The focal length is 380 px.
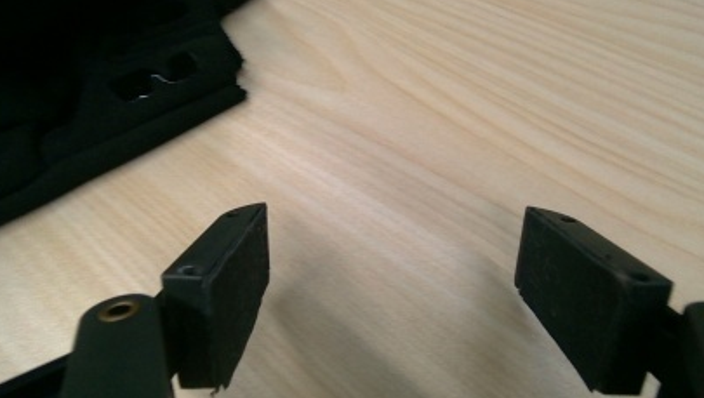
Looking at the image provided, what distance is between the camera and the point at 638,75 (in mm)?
149

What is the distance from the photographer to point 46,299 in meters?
0.113

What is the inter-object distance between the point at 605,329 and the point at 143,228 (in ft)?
0.417

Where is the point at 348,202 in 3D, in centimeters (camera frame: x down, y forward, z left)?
(0.1, 12.6, 0.1)

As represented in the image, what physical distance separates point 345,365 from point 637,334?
0.224 feet

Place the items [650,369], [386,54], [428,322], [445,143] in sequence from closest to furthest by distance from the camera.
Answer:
[650,369]
[428,322]
[445,143]
[386,54]

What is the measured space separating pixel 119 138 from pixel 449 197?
0.116 metres

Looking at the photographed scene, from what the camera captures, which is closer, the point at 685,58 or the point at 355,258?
the point at 355,258

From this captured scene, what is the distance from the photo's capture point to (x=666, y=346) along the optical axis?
0.198 ft

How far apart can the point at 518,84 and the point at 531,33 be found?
1.22 inches

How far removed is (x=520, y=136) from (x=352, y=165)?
0.063m

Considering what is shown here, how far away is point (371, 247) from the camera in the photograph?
11.9cm

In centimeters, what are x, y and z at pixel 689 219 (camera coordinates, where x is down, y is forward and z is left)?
(0.7, 12.0, -10.9)

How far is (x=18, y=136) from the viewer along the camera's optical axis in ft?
0.412

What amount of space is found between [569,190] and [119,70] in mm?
165

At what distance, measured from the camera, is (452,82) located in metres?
0.150

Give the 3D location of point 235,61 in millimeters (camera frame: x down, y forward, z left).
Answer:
(-53, 145, 44)

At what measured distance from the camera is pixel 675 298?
10.9 cm

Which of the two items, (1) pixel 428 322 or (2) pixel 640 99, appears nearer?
(1) pixel 428 322

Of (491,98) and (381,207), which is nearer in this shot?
(381,207)

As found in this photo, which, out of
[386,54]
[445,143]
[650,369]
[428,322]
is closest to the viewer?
[650,369]

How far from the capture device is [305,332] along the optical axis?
10.7 centimetres

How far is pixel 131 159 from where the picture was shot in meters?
0.136
